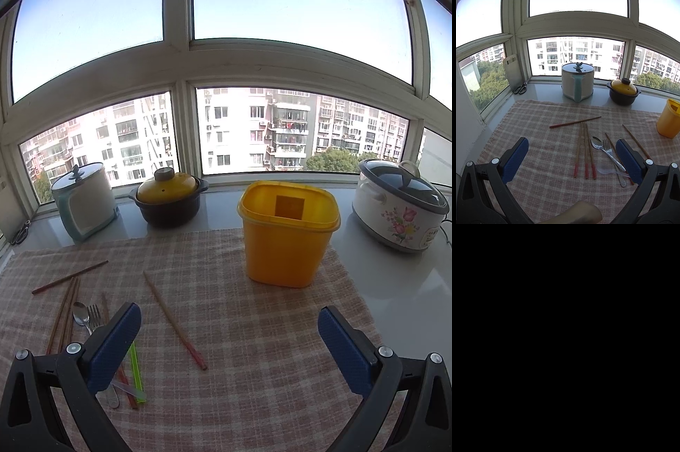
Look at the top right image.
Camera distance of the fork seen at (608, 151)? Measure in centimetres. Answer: The depth is 33.3 cm.
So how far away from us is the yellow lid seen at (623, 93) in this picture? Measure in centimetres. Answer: Close to 49.0 cm.
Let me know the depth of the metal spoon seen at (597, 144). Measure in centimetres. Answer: Somewhere near 36.1 cm.
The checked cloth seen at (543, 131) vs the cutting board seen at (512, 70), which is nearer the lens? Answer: That's the checked cloth.
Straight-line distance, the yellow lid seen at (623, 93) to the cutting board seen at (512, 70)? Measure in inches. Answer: 26.5 in
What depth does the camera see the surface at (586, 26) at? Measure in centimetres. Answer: About 45.7 cm from the camera.
